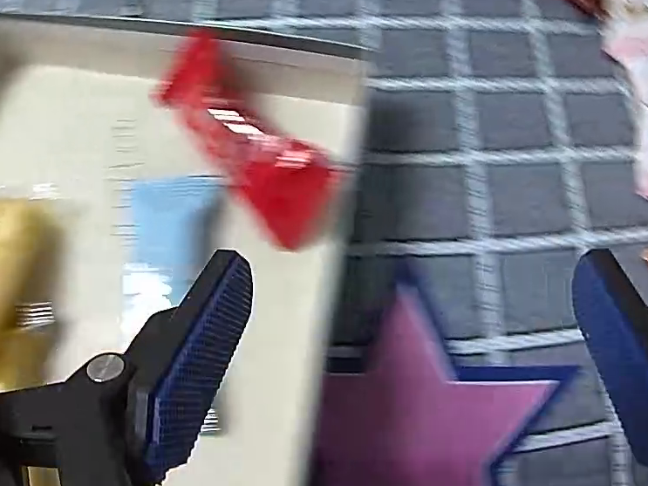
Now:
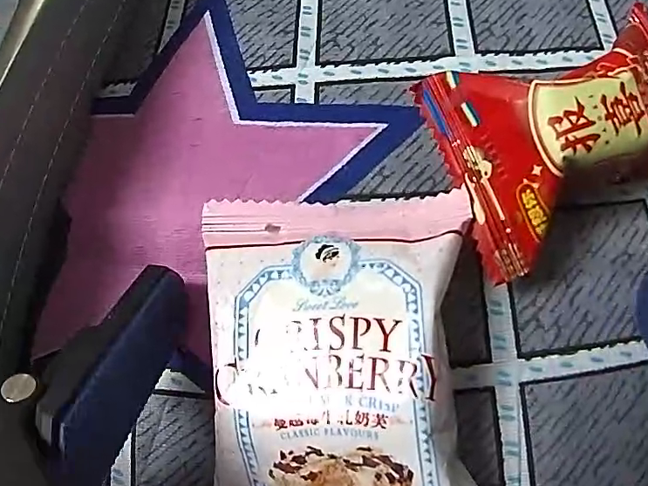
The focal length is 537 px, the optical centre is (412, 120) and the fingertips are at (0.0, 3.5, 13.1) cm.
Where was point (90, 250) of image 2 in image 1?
[356, 482]
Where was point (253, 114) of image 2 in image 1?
[458, 376]
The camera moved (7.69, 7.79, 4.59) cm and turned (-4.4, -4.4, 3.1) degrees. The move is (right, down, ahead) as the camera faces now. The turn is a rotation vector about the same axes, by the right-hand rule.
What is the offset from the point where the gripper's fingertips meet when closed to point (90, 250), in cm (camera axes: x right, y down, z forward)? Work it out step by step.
In image 1: (356, 482)
Lens distortion: too large to triangulate
Depth ≈ 11.4 cm
Right of the camera ≈ -8.0 cm
Down from the camera ≈ 3.3 cm
Offset = (right, down, depth) - fingertips = (-8.0, 3.3, 11.4) - (0.0, 3.5, 13.1) = (-8.0, -0.2, -1.7) cm
Between the fingers? no
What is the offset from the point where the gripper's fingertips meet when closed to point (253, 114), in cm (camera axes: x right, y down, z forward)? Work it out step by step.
In image 1: (458, 376)
Lens distortion: significant, but it mostly cancels in the depth
With the camera's turn undone = (458, 376) rotated by (4.4, 4.4, -3.1) degrees = (510, 326)
Disparity in x = 510 - 253 = 257 px
Pixels from centre = 510 - 412 = 98 px
Depth = (focal length · move right - pixels from centre · move ahead) / disparity = (537 · 7.69 - 98 · 4.59) / 257 = (4129.53 - 449.82) / 257 = 3679.71 / 257 = 14.3 cm
Right of the camera ≈ -4.4 cm
Down from the camera ≈ -0.2 cm
Offset = (right, down, depth) - fingertips = (-4.4, -0.2, 14.3) - (0.0, 3.5, 13.1) = (-4.4, -3.7, 1.2) cm
Between the fingers? no
